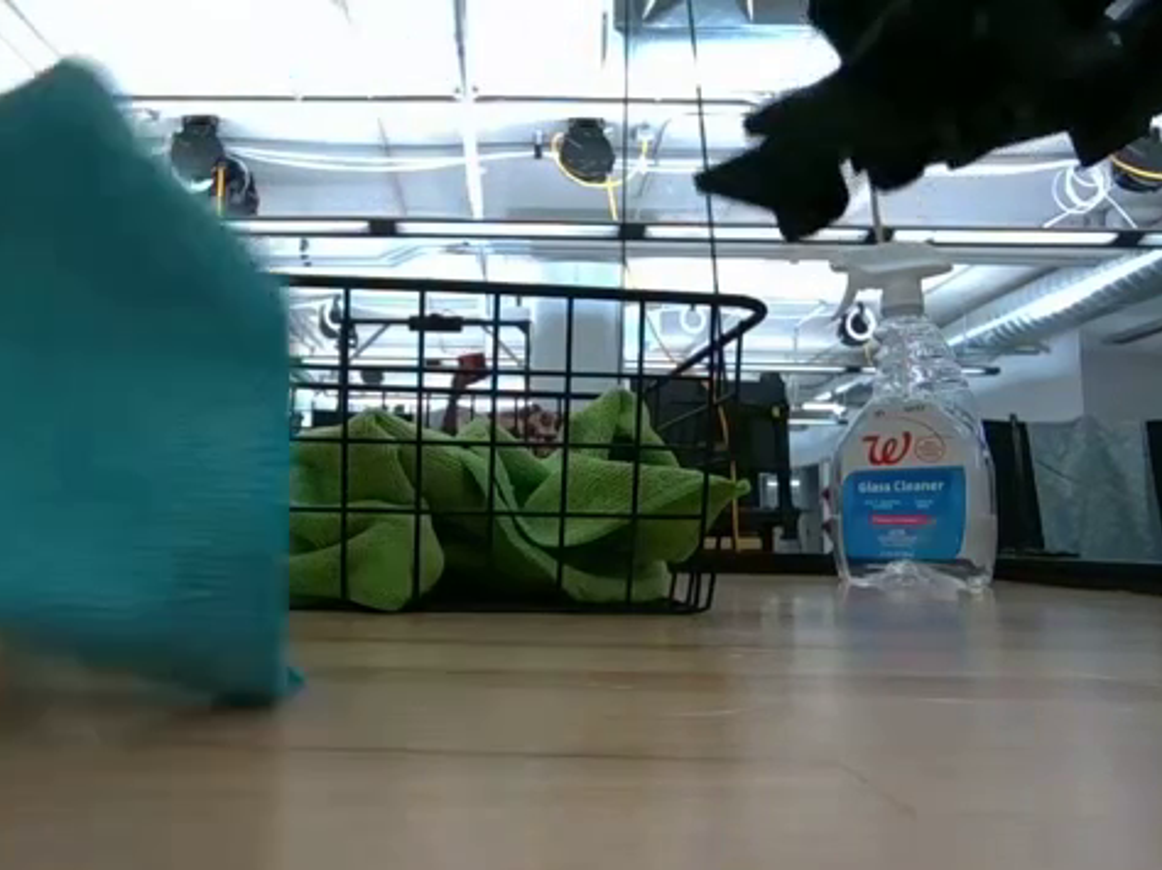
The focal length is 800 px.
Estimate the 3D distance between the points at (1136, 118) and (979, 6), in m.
0.151
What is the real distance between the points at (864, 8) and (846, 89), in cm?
7.8
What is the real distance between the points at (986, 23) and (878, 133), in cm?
5.2
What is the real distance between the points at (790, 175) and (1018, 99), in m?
0.118
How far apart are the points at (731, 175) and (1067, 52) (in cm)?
15.9
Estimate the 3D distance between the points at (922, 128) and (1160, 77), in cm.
16.9
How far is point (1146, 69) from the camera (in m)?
0.399
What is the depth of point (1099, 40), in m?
0.380
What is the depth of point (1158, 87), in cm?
40.3
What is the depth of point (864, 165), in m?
0.410
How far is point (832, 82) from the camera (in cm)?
34.6
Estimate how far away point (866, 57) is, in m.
0.343
